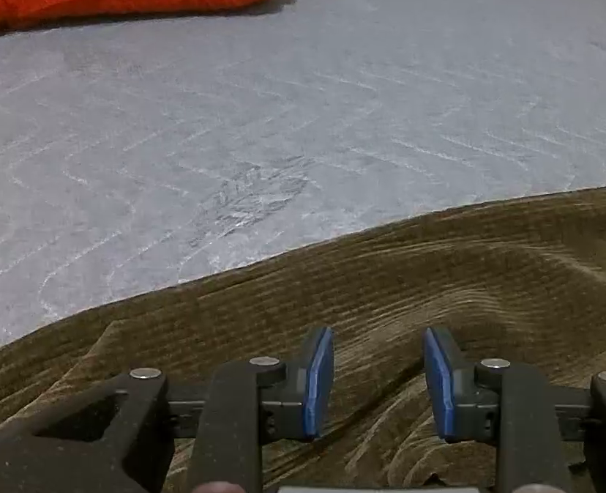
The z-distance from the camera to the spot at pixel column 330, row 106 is 553 mm.
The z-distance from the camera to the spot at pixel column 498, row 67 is 652 mm.
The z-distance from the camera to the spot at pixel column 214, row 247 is 406 mm.
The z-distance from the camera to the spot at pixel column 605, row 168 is 504 mm.
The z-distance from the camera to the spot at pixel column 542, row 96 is 604 mm.
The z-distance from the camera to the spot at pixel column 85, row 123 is 510 mm.
